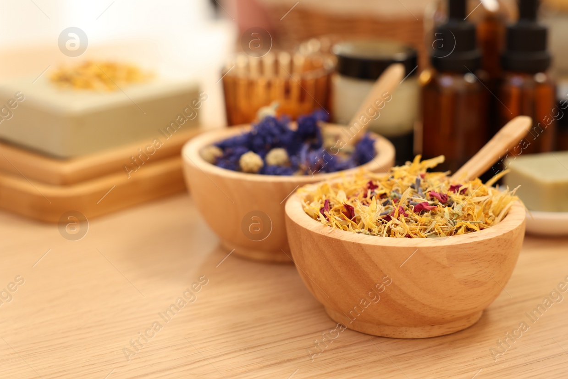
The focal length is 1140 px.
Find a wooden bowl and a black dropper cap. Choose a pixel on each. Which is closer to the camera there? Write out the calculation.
Wooden bowl: at (404, 273), depth ≈ 48.7 cm
Black dropper cap: at (526, 37), depth ≈ 62.3 cm
Compare the depths: 48.7 < 62.3
Closer to the camera: wooden bowl
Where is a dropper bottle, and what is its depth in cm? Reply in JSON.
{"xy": [454, 90], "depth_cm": 62.4}
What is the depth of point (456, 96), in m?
0.624
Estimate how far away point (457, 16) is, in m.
0.628
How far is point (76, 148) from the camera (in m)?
0.631
